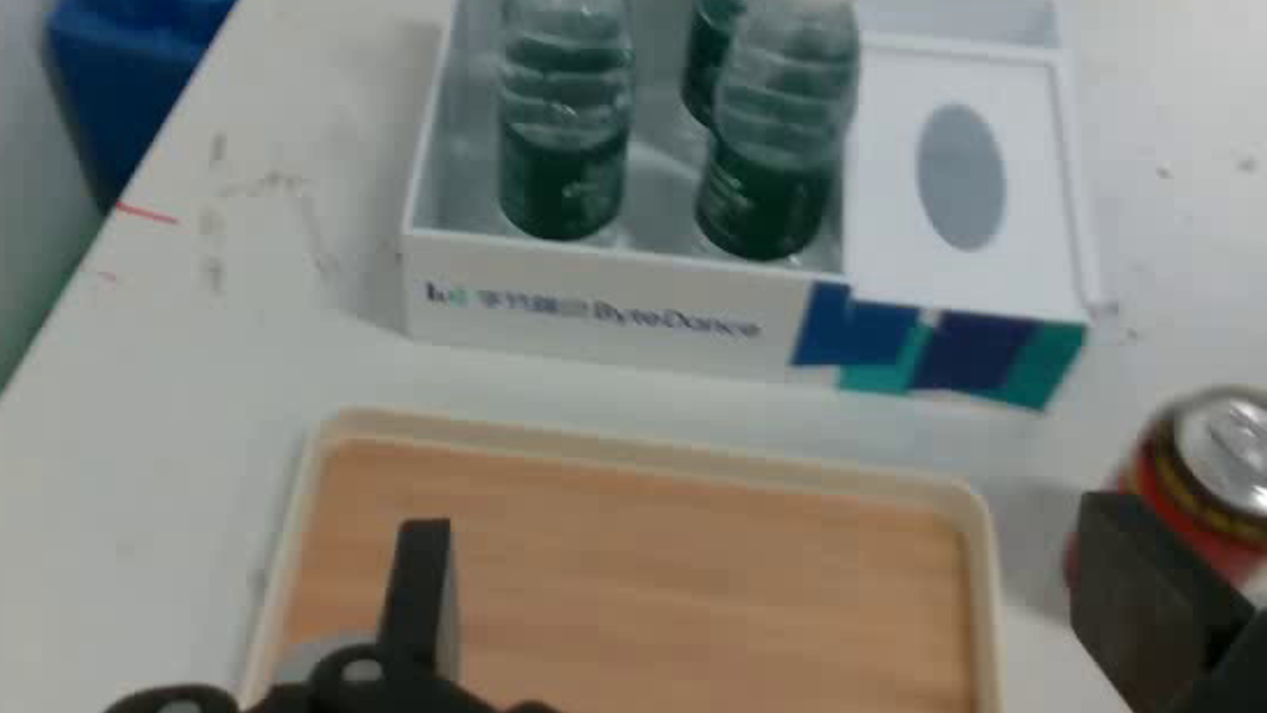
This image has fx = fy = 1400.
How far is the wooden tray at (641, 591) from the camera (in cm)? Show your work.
Actual size ~ 30.0 cm
Edges: (271, 564), (1002, 651)
Size in the image = sqrt((1002 - 271)**2 + (651 - 564)**2) = 736 px
Distance from the camera = focal length * actual size / size in the image = 1400 * 30.0 / 736 = 57.1 cm
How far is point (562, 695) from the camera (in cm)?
56.8
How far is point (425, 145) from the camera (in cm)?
63.4
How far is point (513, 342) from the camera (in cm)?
65.8
